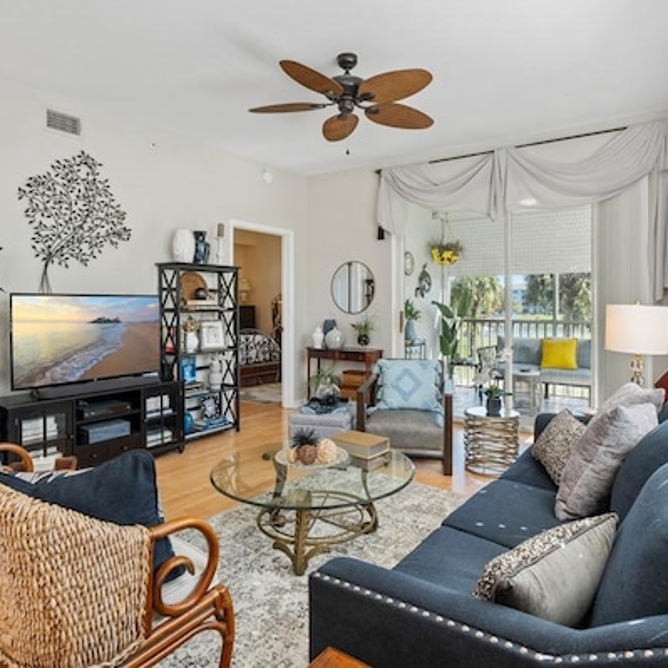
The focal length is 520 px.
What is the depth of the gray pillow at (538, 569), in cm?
114.9
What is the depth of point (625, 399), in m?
2.44
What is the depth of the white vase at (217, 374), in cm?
525.8
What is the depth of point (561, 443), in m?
2.57
